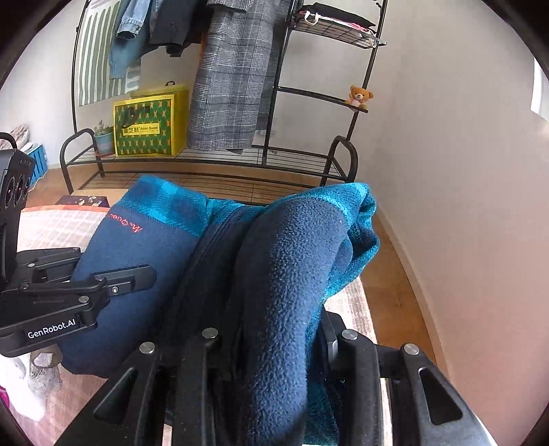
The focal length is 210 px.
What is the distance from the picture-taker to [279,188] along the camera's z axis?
1096mm

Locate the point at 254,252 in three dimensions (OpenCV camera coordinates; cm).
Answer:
(-1.1, 0.7, 10.5)

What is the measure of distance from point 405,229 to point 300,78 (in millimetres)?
943

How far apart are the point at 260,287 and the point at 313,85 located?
118.3cm

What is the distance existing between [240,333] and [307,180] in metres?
1.196

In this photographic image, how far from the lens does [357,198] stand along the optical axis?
0.135 metres

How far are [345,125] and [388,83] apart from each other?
0.415m

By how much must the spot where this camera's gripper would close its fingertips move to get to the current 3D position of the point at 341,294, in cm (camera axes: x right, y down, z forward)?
(10.6, 5.8, 20.0)

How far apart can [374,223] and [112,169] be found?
1.638 m

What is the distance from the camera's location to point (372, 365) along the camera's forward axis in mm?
54

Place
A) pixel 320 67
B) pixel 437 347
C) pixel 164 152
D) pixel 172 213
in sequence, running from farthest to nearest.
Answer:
pixel 320 67 > pixel 164 152 > pixel 437 347 > pixel 172 213

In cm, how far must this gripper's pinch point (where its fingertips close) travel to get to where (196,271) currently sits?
6.0

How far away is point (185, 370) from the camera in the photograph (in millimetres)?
53

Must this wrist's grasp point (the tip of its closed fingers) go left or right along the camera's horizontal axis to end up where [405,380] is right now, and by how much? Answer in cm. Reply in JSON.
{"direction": "right", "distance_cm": 4.2}

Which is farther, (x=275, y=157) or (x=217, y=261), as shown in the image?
(x=275, y=157)

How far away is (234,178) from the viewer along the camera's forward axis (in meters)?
1.085

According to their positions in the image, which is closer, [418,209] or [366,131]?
[418,209]

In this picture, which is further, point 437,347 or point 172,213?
point 437,347

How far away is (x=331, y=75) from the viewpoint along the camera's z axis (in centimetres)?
85.4

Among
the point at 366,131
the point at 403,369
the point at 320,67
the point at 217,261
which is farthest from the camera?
the point at 366,131

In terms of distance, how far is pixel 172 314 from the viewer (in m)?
0.125

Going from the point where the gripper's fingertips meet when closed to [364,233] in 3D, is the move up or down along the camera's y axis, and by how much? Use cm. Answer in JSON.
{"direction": "up", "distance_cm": 3.9}

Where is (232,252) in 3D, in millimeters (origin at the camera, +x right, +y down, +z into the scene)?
(-30, 10, 143)

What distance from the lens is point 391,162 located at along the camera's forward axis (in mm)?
1017

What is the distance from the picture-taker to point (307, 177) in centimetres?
121.3

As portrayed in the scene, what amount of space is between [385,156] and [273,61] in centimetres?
84.4

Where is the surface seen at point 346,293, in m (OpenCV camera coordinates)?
(0.118, 0.094, 0.332)
